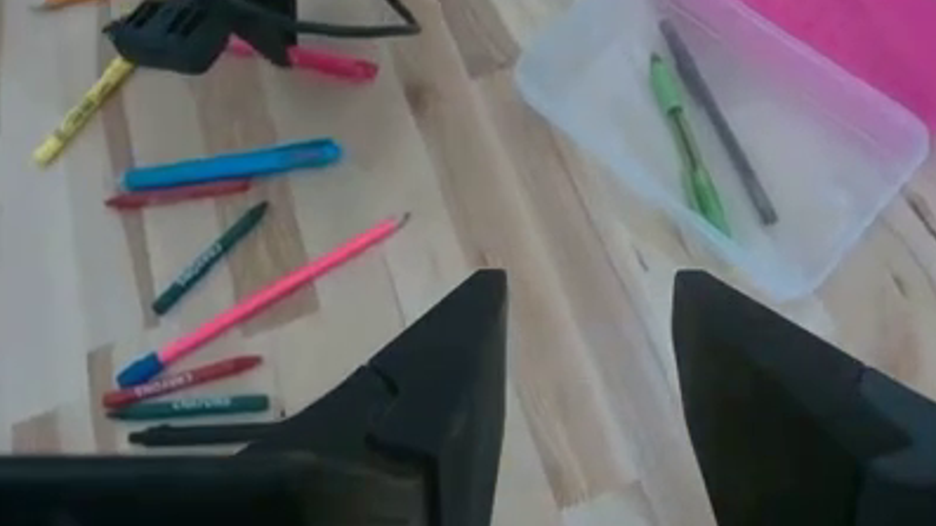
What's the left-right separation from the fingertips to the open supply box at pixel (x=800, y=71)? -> From here, 160 mm to the right.
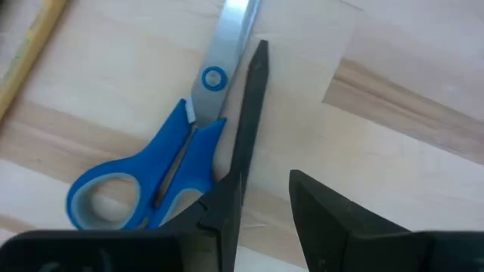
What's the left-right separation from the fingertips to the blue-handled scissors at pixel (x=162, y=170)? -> From here, 50 mm to the left.
